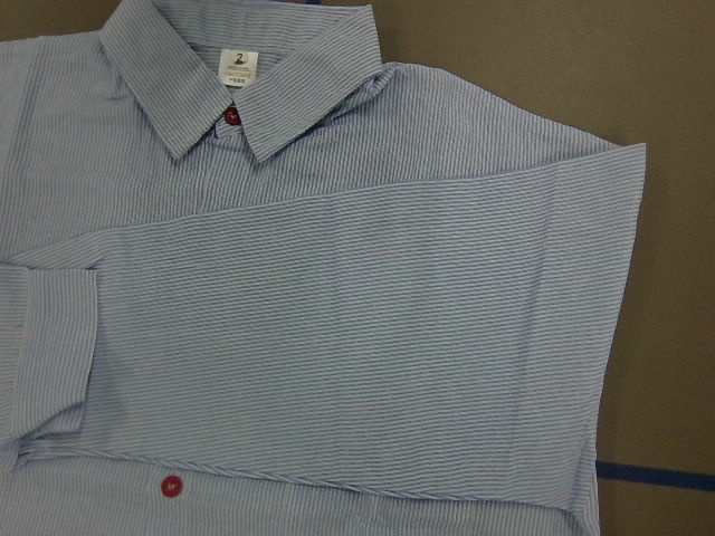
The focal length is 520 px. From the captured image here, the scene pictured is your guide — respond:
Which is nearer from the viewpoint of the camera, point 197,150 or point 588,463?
point 588,463

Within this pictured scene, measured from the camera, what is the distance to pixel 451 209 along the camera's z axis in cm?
33.0

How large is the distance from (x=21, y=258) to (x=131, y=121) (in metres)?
0.116

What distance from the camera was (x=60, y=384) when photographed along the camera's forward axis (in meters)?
0.324

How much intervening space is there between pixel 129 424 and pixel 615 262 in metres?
0.316

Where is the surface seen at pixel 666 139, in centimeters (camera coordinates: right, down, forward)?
(19.8, -8.2, 33.2)

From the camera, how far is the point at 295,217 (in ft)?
1.095

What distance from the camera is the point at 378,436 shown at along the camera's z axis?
0.316 m

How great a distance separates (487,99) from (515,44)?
0.140ft

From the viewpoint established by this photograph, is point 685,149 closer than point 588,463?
No

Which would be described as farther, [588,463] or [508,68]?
[508,68]

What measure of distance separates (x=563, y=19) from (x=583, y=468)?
0.939 feet

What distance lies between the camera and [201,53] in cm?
35.1

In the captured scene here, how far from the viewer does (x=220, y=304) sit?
33.0cm

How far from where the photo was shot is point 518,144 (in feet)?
1.101

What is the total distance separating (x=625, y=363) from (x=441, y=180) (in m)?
0.161

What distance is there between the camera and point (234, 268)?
1.090 ft

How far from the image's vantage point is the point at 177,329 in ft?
1.078

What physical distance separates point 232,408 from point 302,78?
216 mm

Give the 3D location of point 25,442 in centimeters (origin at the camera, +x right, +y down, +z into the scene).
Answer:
(-21.0, 11.1, 32.3)

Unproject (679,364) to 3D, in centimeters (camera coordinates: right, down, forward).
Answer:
(19.8, 6.1, 31.8)
